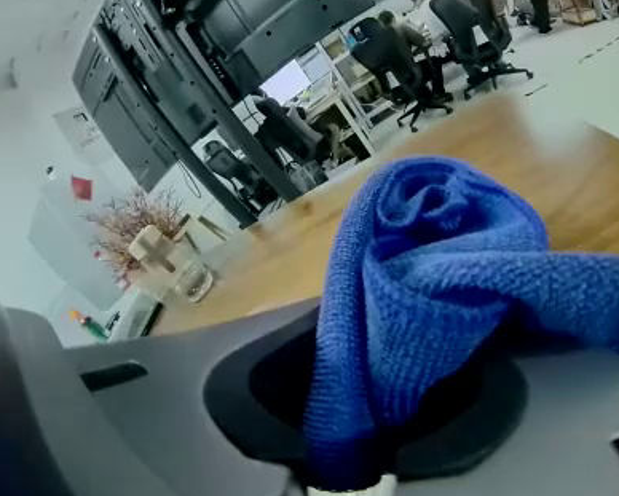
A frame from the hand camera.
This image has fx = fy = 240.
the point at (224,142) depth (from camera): 262 centimetres
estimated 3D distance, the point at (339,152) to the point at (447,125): 221 centimetres
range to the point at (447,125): 29 centimetres
